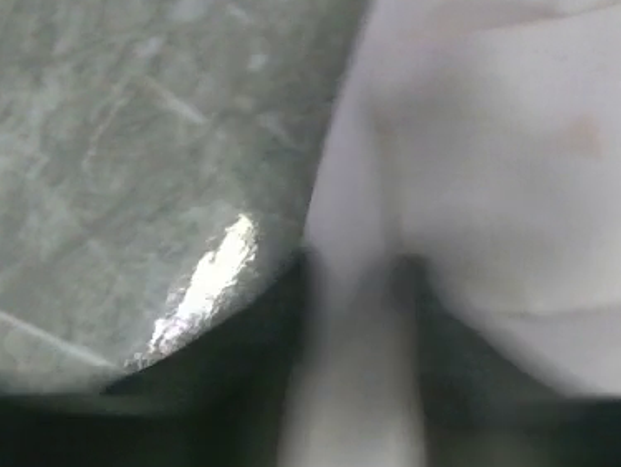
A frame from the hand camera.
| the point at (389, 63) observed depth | 0.144m. |
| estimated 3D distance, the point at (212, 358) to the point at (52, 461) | 0.039m. |
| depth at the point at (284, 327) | 0.124m. |
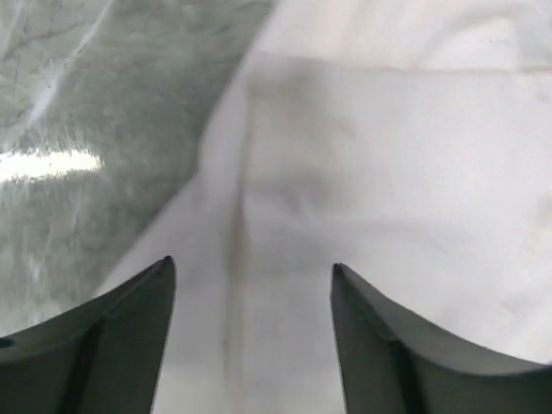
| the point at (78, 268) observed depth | 0.174m. |
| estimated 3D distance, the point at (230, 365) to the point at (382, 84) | 0.156m. |
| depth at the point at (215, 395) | 0.201m. |
